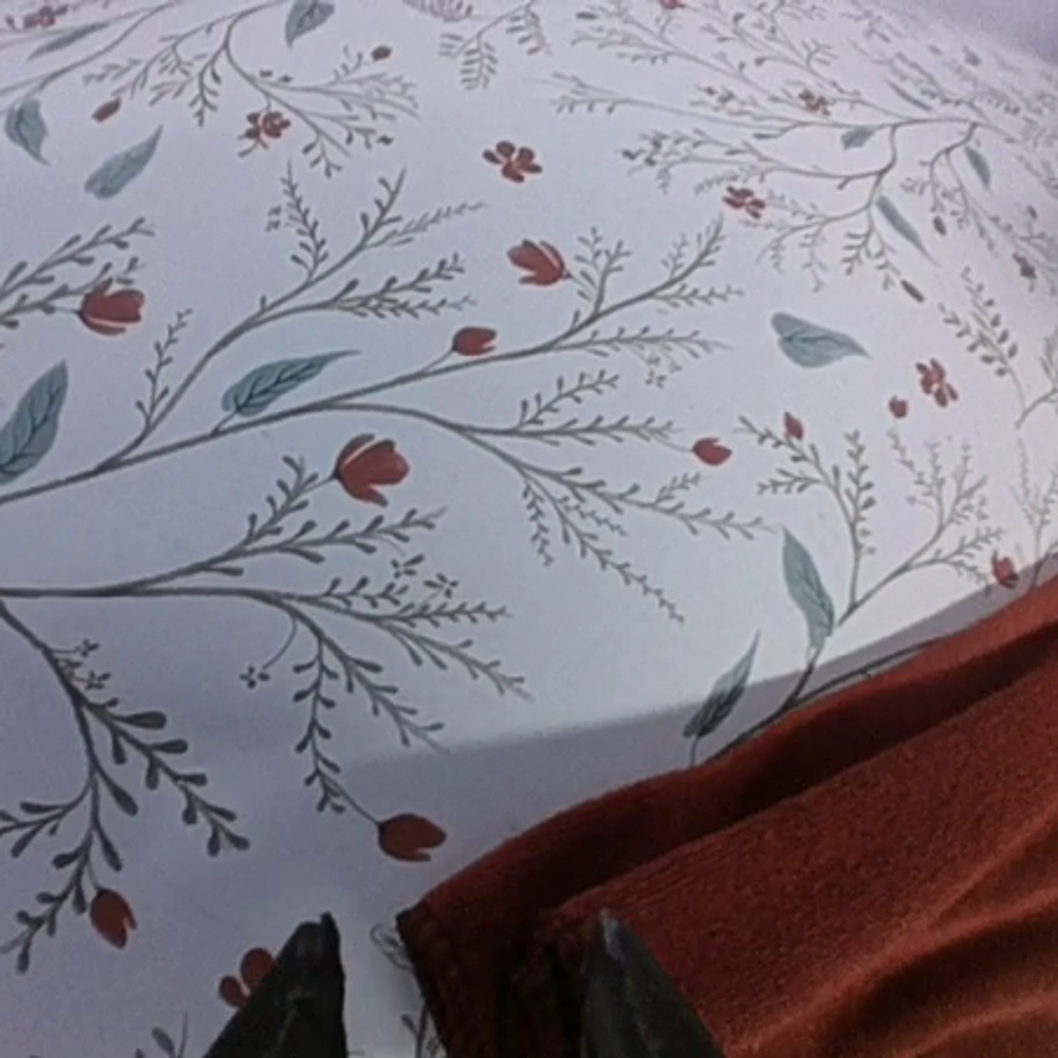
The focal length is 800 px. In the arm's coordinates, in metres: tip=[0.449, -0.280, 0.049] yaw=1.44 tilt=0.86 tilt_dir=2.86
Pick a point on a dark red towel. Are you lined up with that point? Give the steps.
Dark red towel: pixel (928, 902)
Spot straight below the gripper: (430, 935)
Offset right in the image ~ 0.088 m
Offset up in the image ~ -0.002 m
Image right, in the arm's axes = (cos(yaw), sin(yaw)) = (cos(1.44), sin(1.44)) = (0.130, 0.991)
Image up, in the arm's axes = (-sin(yaw), cos(yaw)) = (-0.991, 0.130)
Move = offset right * image right + offset up * image up = 0.088 * (0.130, 0.991) + (-0.002) * (-0.991, 0.130) = (0.013, 0.087) m
New position = tip + move = (0.449, -0.280) + (0.013, 0.087) = (0.462, -0.193) m
Length of the move = sqrt(0.013**2 + 0.087**2) = 0.088 m
Lined up (within 0.02 m)? 0.088 >= 0.02, so no
